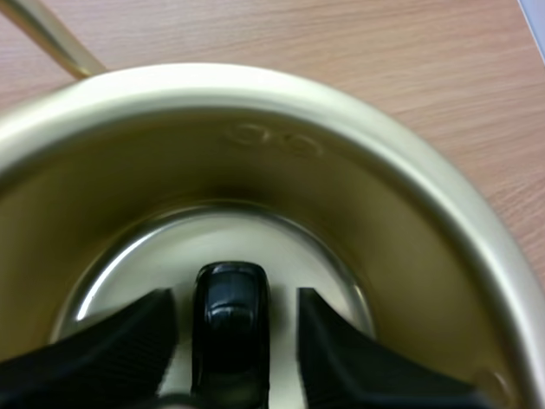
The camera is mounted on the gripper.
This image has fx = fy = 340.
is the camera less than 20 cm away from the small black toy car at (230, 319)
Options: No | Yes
Yes
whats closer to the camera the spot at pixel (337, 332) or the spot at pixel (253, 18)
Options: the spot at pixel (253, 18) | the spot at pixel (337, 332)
the spot at pixel (337, 332)
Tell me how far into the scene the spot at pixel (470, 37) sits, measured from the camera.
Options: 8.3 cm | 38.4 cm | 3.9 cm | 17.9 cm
17.9 cm
